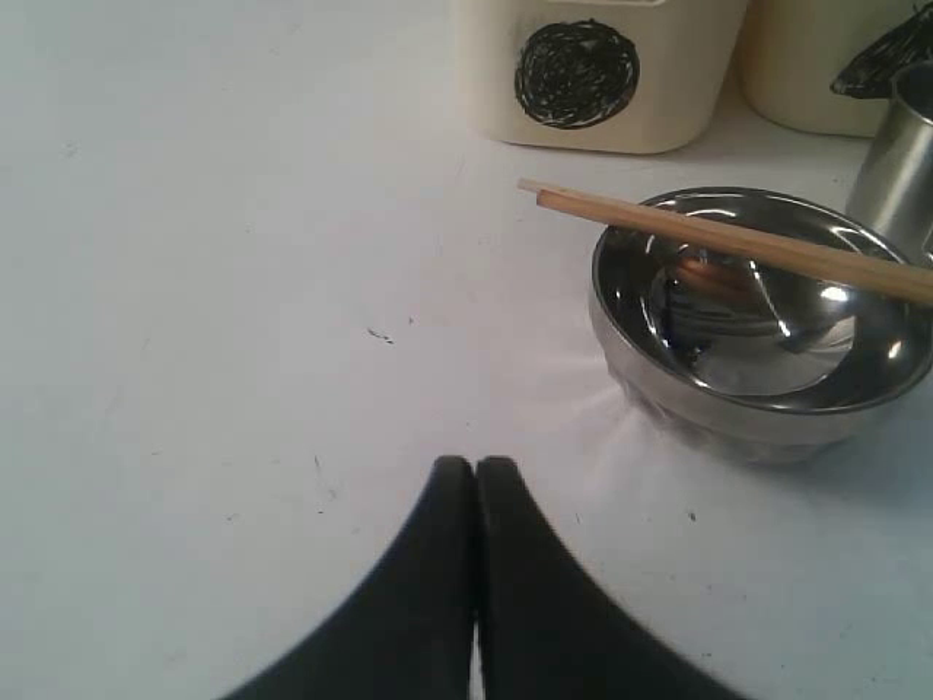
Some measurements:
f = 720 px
The round polished steel bowl at (760,336) lies to the gripper's right.
The along-axis distance from the fingertips to the round polished steel bowl at (760,336) works out to 15.3 cm.
